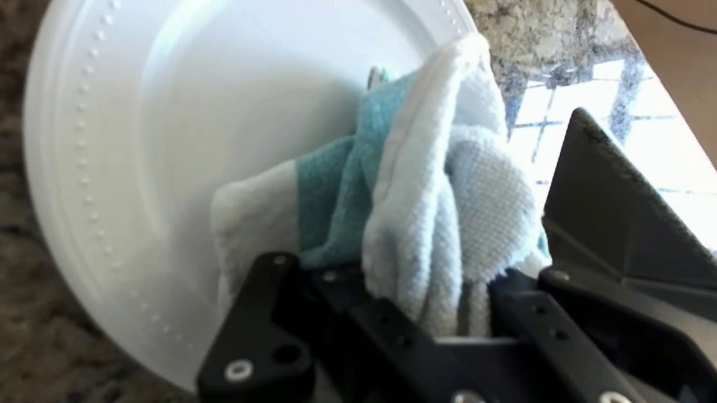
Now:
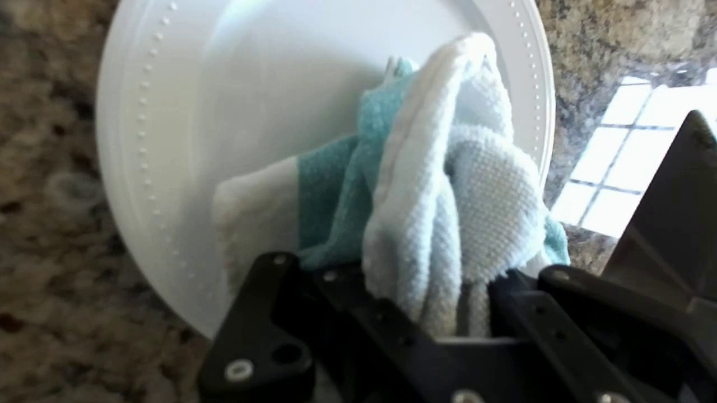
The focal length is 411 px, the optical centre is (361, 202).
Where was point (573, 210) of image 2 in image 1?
hidden
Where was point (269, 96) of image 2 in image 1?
[50, 167]
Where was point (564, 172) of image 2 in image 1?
hidden
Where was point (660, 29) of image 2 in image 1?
[528, 34]
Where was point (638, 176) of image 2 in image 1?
[536, 181]
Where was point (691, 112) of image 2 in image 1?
[576, 110]
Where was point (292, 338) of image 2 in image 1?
on the gripper
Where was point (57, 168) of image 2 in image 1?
out of view
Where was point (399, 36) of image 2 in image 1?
[225, 72]
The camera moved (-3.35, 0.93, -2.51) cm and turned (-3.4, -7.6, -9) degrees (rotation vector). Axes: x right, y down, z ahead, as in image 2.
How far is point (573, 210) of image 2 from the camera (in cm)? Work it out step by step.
In image 1: hidden, so can't triangulate
Estimated depth: about 23.8 cm
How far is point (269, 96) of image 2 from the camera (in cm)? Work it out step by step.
In image 1: (50, 167)
Lens distortion: small
With the camera's turn undone = (50, 167) rotated by (3.4, 7.6, 9) degrees = (136, 106)
Shift in x = 136 - 269 = -133 px
Pixels from centre = 136 - 361 = -225 px
Depth = (focal length * move right - pixels from centre * move ahead) / shift = (411 * (-3.35) - (-225) * (-2.51)) / (-133) = (-1376.85 - 564.75) / (-133) = -1941.6 / (-133) = 14.6 cm
